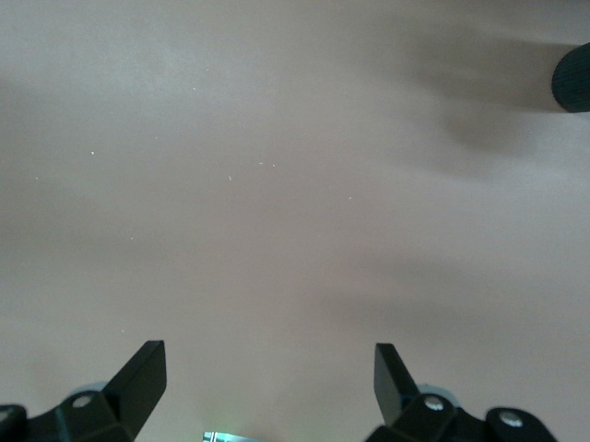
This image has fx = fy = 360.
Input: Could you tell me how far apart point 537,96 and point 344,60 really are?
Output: 11.7 inches
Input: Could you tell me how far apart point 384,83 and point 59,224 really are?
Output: 22.3 inches
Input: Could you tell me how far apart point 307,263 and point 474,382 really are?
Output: 14.7 inches
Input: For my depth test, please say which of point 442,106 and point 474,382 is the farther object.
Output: point 474,382
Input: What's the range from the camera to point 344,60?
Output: 20.7 inches
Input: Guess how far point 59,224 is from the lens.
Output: 22.9 inches
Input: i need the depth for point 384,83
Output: 20.9 inches
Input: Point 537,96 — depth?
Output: 21.0 inches
